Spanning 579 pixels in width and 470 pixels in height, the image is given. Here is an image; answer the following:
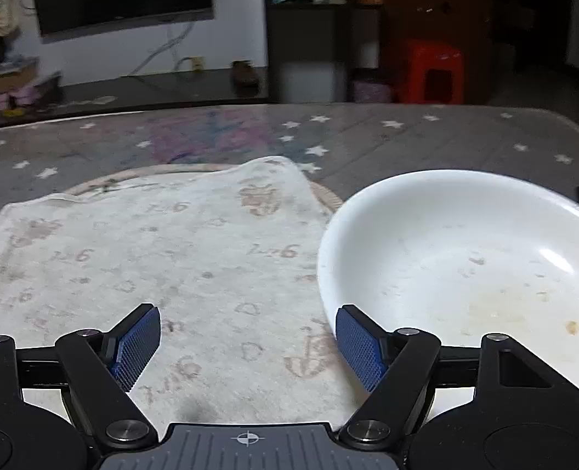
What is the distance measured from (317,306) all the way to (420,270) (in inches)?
2.90

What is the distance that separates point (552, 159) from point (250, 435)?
0.498 metres

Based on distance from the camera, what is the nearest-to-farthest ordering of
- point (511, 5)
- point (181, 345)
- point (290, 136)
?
point (181, 345) < point (290, 136) < point (511, 5)

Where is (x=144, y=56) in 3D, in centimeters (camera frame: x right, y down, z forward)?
(-81.2, -102.0, 206.8)

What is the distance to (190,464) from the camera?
5.4 cm

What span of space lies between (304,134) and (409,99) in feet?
5.633

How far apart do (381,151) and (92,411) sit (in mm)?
396

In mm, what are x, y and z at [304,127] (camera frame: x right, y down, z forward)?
(19, -125, 468)

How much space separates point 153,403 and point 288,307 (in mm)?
98

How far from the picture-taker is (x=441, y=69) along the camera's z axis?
188.4 centimetres

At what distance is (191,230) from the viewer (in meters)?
0.307

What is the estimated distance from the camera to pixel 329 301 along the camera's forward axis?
0.619 feet

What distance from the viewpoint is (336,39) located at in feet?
6.388

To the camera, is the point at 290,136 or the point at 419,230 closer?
the point at 419,230

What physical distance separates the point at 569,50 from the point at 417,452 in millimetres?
5452

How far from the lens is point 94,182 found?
0.368 meters

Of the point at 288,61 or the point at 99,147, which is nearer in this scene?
the point at 99,147

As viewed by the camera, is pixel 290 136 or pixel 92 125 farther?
pixel 92 125

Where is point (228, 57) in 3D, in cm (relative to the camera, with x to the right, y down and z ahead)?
(-32.5, -99.0, 211.9)

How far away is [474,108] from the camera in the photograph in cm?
54.7

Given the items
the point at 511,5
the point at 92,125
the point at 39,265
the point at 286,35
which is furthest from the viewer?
the point at 511,5

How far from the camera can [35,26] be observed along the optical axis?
71.94 inches

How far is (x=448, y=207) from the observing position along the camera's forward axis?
28.6 cm
